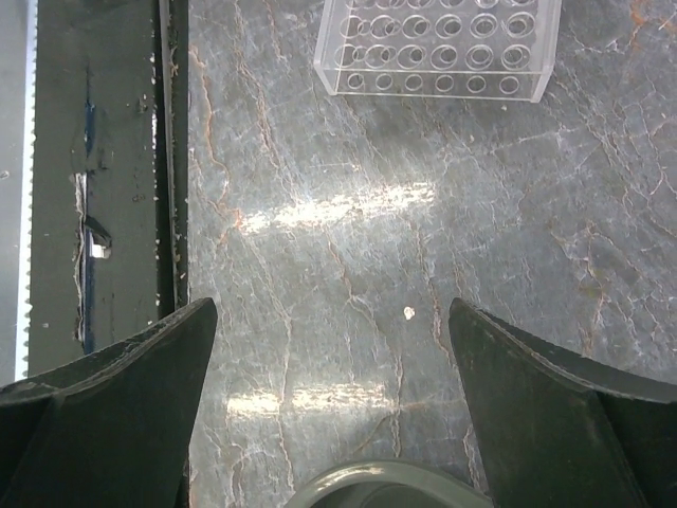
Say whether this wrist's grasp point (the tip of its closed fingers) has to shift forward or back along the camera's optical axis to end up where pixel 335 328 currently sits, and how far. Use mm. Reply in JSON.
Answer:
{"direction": "forward", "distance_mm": 106}

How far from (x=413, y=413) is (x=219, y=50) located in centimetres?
28.7

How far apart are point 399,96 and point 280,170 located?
9.1 centimetres

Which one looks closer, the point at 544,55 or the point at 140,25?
the point at 544,55

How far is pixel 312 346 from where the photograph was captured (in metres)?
0.257

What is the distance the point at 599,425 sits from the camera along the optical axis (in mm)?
66

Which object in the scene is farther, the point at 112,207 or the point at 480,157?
the point at 112,207

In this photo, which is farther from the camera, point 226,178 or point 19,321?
point 19,321

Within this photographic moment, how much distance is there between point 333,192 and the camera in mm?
268

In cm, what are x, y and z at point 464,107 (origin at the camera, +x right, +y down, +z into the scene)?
(7.9, -9.1, 25.4)

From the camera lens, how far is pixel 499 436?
10.6 cm

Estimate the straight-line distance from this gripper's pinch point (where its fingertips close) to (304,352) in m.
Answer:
0.117

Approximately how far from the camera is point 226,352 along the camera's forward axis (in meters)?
0.271

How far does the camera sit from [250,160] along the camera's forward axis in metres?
0.288

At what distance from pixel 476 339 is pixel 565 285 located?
0.134 meters

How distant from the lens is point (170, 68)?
1.057 feet

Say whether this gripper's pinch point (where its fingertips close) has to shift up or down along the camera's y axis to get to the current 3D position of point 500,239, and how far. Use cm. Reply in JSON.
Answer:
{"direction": "up", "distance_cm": 2.9}

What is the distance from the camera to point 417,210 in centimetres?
25.3

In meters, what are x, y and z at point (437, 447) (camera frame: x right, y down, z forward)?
(0.056, 0.107, 0.230)

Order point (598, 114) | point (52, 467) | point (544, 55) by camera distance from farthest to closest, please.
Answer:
point (598, 114), point (544, 55), point (52, 467)

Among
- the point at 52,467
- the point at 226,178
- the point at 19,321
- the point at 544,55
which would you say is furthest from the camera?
the point at 19,321

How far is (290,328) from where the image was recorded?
0.262 m

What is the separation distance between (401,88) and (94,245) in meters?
0.248

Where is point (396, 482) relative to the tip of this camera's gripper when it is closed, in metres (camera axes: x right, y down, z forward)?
(0.027, 0.076, 0.026)

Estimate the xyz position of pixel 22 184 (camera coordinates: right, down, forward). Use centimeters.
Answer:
(-25.7, -5.8, 33.5)

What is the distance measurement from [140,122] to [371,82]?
7.09 inches

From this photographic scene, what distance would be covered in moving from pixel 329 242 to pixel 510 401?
177mm
